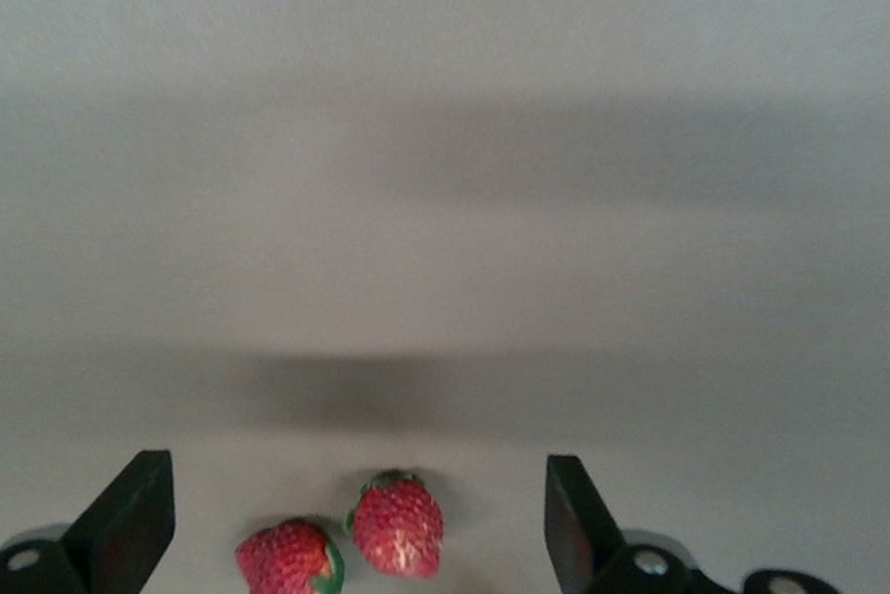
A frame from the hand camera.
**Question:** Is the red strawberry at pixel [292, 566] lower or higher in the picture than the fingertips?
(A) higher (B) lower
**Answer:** B

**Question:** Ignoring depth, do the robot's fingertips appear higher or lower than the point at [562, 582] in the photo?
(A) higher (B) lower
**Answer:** A

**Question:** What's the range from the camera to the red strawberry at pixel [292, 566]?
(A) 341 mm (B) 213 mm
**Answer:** B

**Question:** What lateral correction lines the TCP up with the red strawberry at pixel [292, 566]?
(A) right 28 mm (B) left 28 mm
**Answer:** B

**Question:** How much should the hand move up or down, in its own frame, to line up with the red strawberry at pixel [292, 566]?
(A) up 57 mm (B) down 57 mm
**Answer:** B

